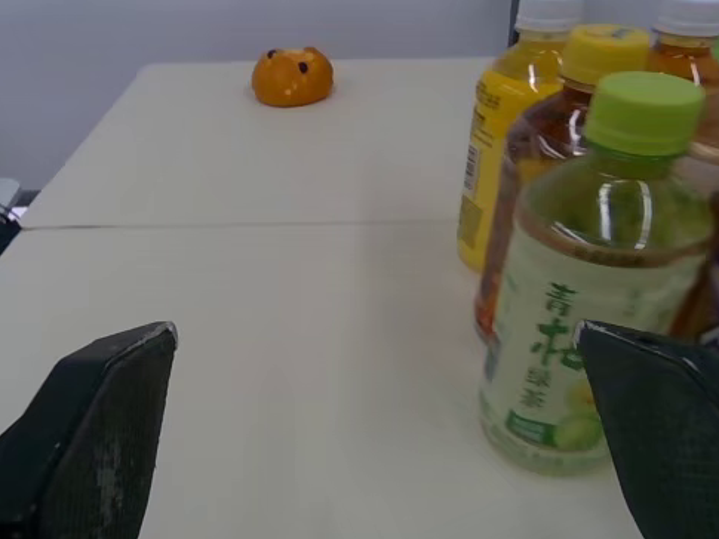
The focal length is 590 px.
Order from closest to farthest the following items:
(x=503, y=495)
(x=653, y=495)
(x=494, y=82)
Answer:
(x=653, y=495), (x=503, y=495), (x=494, y=82)

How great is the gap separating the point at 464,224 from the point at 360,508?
0.189m

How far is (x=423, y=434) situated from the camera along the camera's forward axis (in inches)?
10.31

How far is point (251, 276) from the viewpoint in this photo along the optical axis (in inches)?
14.22

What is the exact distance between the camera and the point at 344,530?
0.224m

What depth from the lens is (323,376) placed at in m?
0.290

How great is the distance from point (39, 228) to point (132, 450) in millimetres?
393

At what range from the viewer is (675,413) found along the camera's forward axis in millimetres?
77

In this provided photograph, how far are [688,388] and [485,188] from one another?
0.264m

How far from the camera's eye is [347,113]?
583 mm

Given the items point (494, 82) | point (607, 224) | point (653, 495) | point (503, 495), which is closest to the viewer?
point (653, 495)

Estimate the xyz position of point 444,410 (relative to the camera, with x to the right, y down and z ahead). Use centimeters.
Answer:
(3.9, 6.6, 27.3)

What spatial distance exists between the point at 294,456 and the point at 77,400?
196 mm

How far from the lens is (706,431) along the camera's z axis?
0.071 meters

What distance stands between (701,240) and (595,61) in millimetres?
80

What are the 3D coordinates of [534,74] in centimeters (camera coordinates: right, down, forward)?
(8.6, -9.6, 29.4)

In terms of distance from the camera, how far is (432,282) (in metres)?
0.357

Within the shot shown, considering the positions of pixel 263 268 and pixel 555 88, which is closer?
pixel 555 88

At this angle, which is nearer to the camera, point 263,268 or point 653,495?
point 653,495

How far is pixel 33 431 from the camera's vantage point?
2.47 inches

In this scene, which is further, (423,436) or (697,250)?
(423,436)

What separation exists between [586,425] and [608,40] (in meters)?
0.145

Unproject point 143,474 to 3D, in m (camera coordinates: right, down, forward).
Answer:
(-0.032, 0.030, 0.083)
